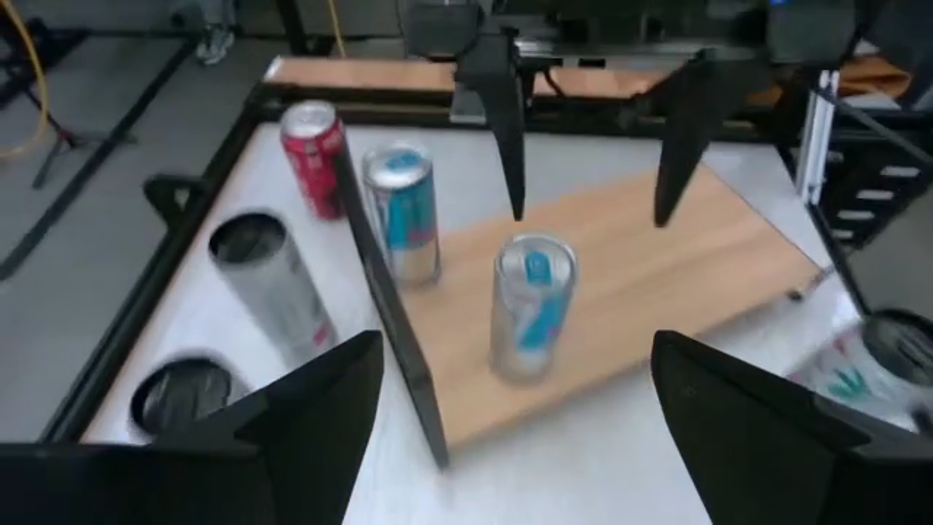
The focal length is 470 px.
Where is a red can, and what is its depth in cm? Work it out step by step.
Pixel: (312, 126)
Edges: (301, 102), (339, 215)
Apparent size = sqrt((339 - 301)^2 + (215 - 102)^2) = 119 px
True size ≈ 12.8 cm
Distance = focal length * true size / apparent size = 470 * 12.8 / 119 = 50.6 cm
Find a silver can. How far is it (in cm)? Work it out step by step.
Pixel: (254, 250)
Edges: (245, 303), (304, 269)
Apparent size = sqrt((304 - 245)^2 + (303 - 269)^2) = 68 px
True size ≈ 5.0 cm
Distance = focal length * true size / apparent size = 470 * 5.0 / 68 = 34.6 cm
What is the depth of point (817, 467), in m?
0.061
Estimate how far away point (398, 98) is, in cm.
69.5
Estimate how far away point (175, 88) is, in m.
2.318
